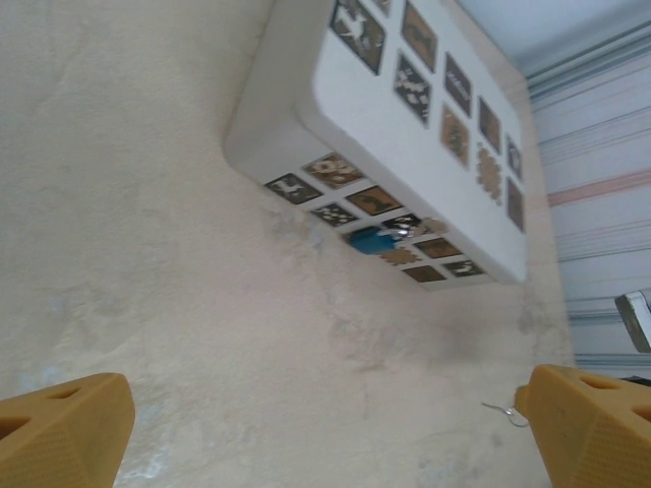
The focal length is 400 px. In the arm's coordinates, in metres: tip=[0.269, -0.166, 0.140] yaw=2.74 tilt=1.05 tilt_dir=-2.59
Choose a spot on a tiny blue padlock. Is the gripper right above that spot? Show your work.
Tiny blue padlock: at (374, 241)
Where the gripper would land: (126, 378)
Error right in the picture ≈ 0.142 m
Error up in the picture ≈ 0.093 m
Picture right, in the arm's axes = (cos(yaw), sin(yaw)) = (cos(2.74), sin(2.74)) = (-0.920, 0.391)
Picture up, in the arm's axes = (-sin(yaw), cos(yaw)) = (-0.391, -0.920)
Move = error right · picture right + error up · picture up = 0.142 · (-0.920, 0.391) + 0.093 · (-0.391, -0.920) = (-0.167, -0.030) m
Target = tip + move = (0.269, -0.166) + (-0.167, -0.030) = (0.102, -0.196) m
Distance to move = √((-0.167)² + (-0.030)²) = 0.170 m
Lined up (within 0.02 m)? 0.170 ≥ 0.02, so no
